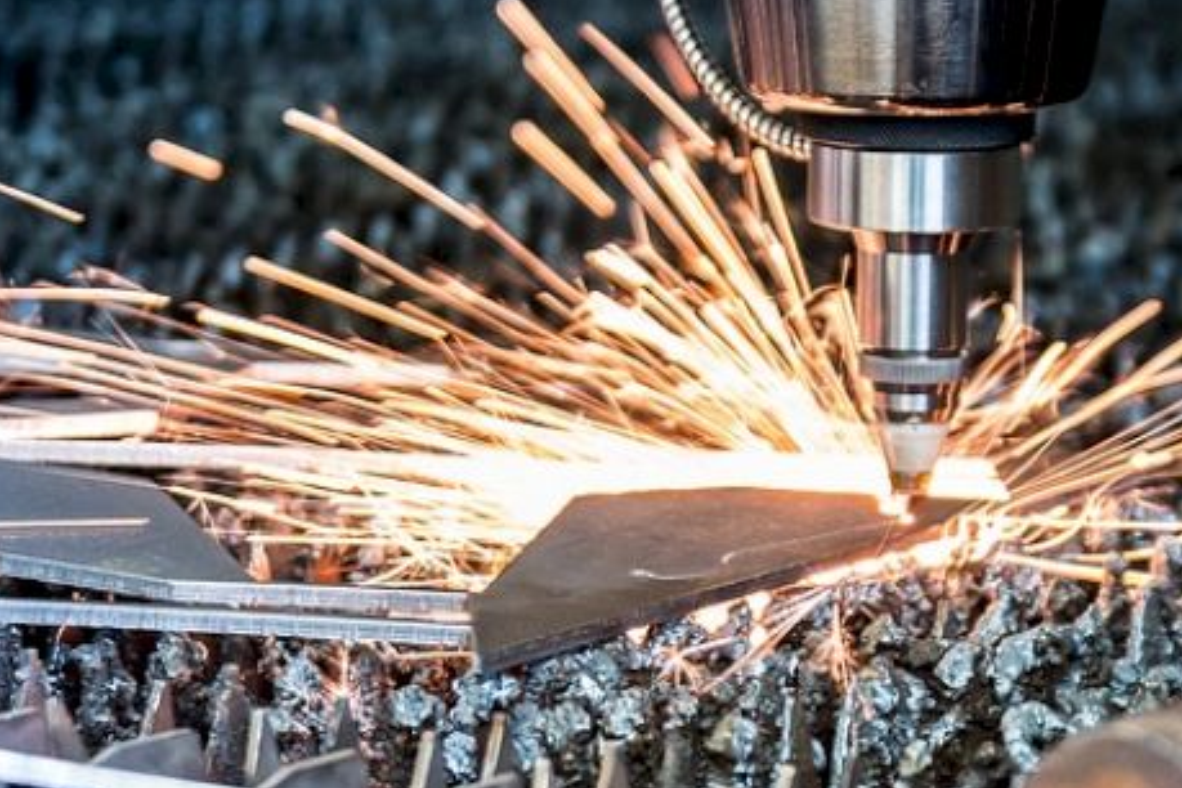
1. Camera distance of the laser cutting head near x=915, y=37 in metres? Leave out the unit.
1.38
2. what's the real distance the laser cutting head near x=915, y=37 to the cutting nozzle near x=912, y=279
(Unit: metres) Leave out the unit.
0.08
3. Estimate, in the real 3D scene, the distance from the surface at x=96, y=637 to the sheet metal offcut near x=670, y=560. (Unit: metres) Leave out the unit.
0.16
4. Looking at this photo, what's the depth of the sheet metal offcut near x=670, y=560 in metres? Leave out the unit.
1.49
5. which is nearer, the surface at x=822, y=3 or the surface at x=495, y=480
surface at x=822, y=3
6. Distance of the surface at x=902, y=583 from the lens in metres? Leave out the unit.
1.53
7. Can you tell how far the cutting nozzle is from the camera in metres? Leave out the unit.
1.43
8. Checking: how far is the surface at x=822, y=3 from the surface at x=495, y=480 in metres? Leave out the unit.
0.30
